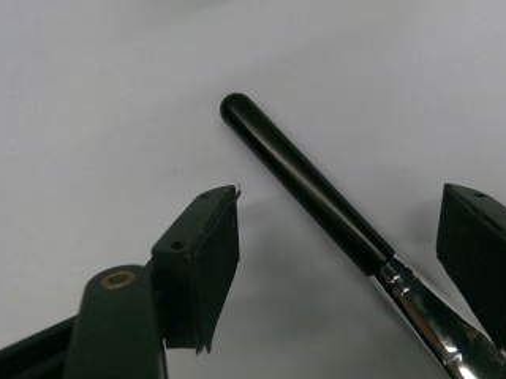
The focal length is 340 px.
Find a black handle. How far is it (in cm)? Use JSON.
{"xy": [343, 225], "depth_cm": 10.6}
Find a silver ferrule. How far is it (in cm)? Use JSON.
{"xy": [470, 359], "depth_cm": 9.3}
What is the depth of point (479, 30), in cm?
11.5
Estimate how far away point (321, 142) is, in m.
0.12
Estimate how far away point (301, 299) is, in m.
0.11
